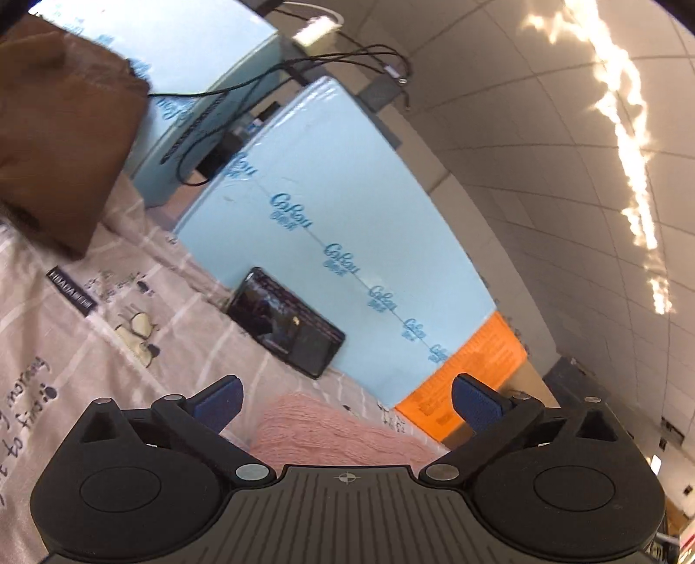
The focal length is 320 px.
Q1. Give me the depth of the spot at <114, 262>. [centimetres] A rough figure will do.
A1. approx. 23 cm

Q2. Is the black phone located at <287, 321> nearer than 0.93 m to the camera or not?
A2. yes

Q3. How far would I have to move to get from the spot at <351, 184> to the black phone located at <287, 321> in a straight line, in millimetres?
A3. approx. 177 mm

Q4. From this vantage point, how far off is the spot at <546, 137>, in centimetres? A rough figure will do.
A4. approx. 198 cm

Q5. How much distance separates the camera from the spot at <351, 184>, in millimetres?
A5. approx. 352 mm

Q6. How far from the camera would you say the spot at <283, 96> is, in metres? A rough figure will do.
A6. approx. 3.22 m

